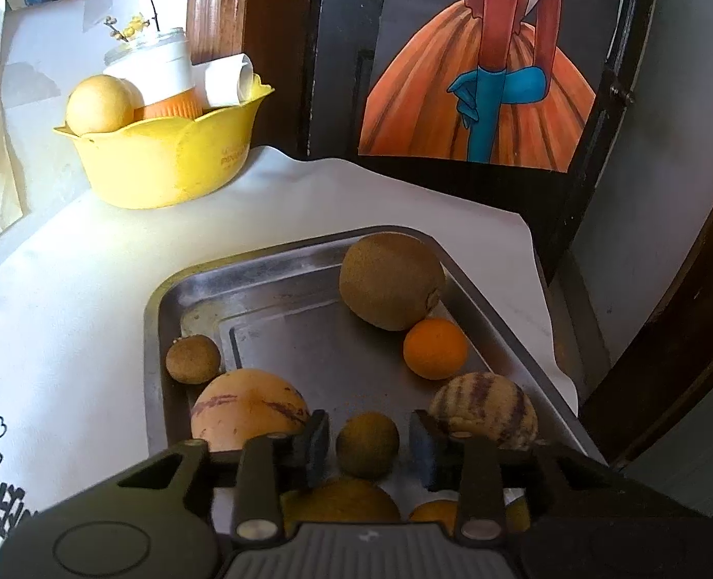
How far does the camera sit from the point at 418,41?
568 millimetres

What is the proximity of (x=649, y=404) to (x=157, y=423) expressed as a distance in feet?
2.933

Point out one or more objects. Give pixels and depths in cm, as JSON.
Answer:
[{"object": "peach-toned fruit", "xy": [247, 404], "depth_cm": 13.2}, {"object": "tray", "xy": [201, 288], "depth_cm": 23.8}, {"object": "small brown ball", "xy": [367, 444], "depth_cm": 14.8}, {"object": "bowl", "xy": [170, 160], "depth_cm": 27.0}, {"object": "plain brown round fruit", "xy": [392, 281], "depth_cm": 20.3}, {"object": "table", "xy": [57, 304], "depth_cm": 21.7}]

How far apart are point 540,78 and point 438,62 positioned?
10.15 inches

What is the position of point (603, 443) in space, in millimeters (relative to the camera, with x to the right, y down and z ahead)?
(618, 371, 750)

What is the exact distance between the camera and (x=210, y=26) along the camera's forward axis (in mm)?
333

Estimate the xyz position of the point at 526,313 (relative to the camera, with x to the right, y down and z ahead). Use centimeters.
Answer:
(12.8, 1.6, 26.8)

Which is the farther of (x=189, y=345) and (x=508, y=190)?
(x=508, y=190)

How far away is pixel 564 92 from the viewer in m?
0.707

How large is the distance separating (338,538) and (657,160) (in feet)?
4.292

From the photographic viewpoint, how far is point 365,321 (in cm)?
23.2

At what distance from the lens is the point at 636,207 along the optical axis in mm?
964

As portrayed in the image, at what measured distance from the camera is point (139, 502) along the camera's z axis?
0.058 metres

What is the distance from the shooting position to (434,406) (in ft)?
0.500

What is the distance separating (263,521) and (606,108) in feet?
3.624

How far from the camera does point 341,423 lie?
179 mm

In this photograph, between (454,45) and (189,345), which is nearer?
(189,345)
